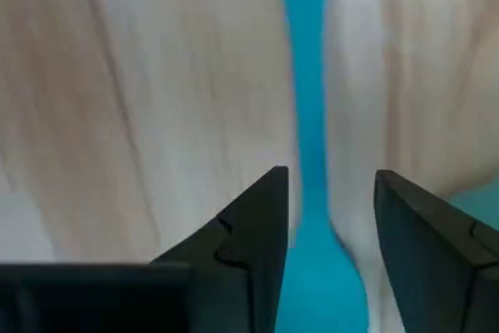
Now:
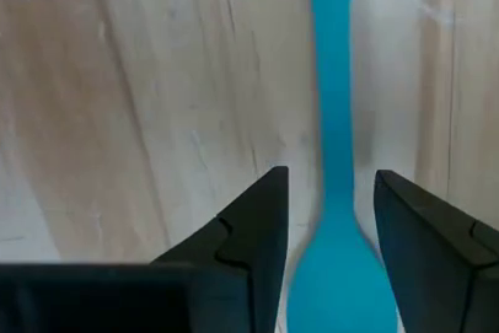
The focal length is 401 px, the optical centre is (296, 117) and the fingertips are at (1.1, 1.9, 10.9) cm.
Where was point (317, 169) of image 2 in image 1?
[295, 177]
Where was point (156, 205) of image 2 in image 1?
[148, 213]
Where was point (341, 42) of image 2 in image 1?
[316, 66]
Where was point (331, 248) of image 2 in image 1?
[308, 251]
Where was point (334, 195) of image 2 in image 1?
[311, 200]
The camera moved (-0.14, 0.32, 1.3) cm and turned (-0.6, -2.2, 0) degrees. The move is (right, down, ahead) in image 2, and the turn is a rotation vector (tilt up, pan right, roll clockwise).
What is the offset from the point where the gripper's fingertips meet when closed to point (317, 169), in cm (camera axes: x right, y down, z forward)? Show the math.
Match in image 1: (295, 177)
Lens distortion: small
With the camera's turn undone = (295, 177) rotated by (0.6, 2.2, 0) degrees = (310, 173)
Parallax in x = 310 - 317 = -7 px, too small to triangulate
Depth ≈ 11.8 cm
Right of the camera = (x - centre x) * depth / focal length = (317 - 296) * 11.8 / 401 = 0.6 cm
Down from the camera = (y - centre y) * depth / focal length = (169 - 117) * 11.8 / 401 = 1.5 cm
Offset = (right, down, depth) - fingertips = (0.6, 1.5, 11.8) - (1.1, 1.9, 10.9) = (-0.5, -0.4, 0.9) cm
Is that point where the fingertips would close? maybe
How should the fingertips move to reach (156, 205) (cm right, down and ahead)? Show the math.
Match in image 1: (148, 213)
Lens distortion: small
With the camera's turn undone = (148, 213) rotated by (0.6, 2.2, 0) degrees = (166, 207)
Parallax in x = 166 - 156 = 10 px
Pixels from centre = 166 - 296 = -130 px
Depth = (focal length * move right - pixels from centre * move ahead) / parallax = (401 * (-0.14) - (-130) * 1.3) / 10 = (-56.14 - (-169)) / 10 = 112.86 / 10 = 11.3 cm
Right of the camera = (x - centre x) * depth / focal length = (156 - 296) * 11.3 / 401 = -3.9 cm
Down from the camera = (y - centre y) * depth / focal length = (205 - 117) * 11.3 / 401 = 2.5 cm
Offset = (right, down, depth) - fingertips = (-3.9, 2.5, 11.3) - (1.1, 1.9, 10.9) = (-5.0, 0.6, 0.4) cm
Is that point where the fingertips would close? no
